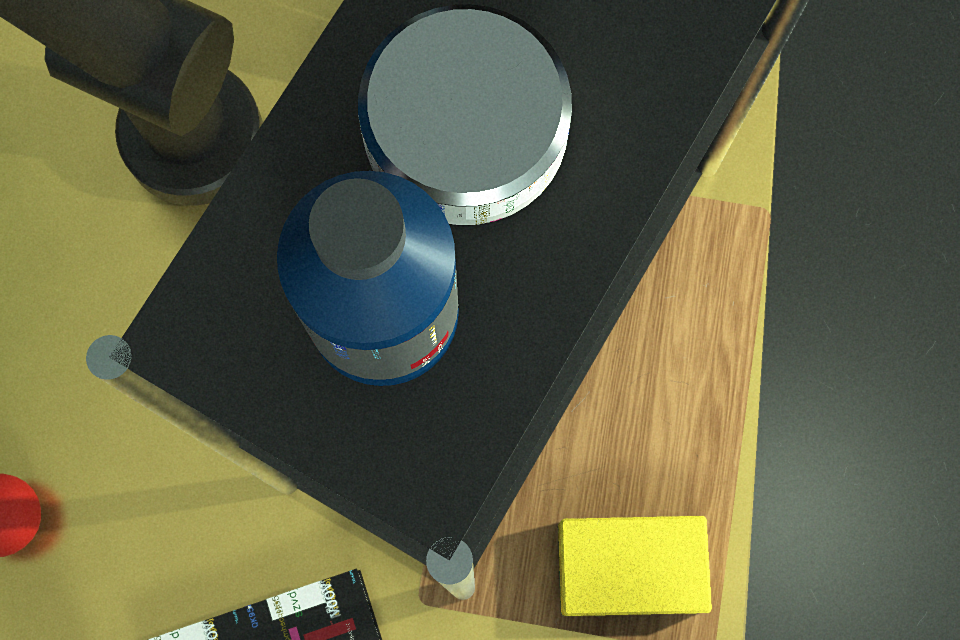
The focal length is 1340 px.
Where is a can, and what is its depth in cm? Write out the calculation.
Position in the image: (467, 110)
Edges: (378, 46), (556, 171)
Span in pixels = √((556 - 378)² + (171 - 46)²) = 218 px
Actual span ≈ 8.6 cm
Distance = focal length · actual span / span in pixels = 1340 · 8.6 / 218 = 52.9 cm
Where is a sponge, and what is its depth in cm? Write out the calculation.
Position in the image: (634, 566)
Edges: (559, 567), (708, 564)
Span in pixels = √((708 - 559)² + (567 - 564)²) = 149 px
Actual span ≈ 11.2 cm
Distance = focal length · actual span / span in pixels = 1340 · 11.2 / 149 = 100.7 cm
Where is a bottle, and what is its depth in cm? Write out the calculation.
Position in the image: (371, 276)
Edges: (301, 320), (450, 231)
Span in pixels = √((450 - 301)² + (320 - 231)²) = 174 px
Actual span ≈ 5.9 cm
Distance = focal length · actual span / span in pixels = 1340 · 5.9 / 174 = 45.4 cm
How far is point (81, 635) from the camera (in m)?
1.027
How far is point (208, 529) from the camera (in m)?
1.045
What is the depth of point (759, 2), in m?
0.575
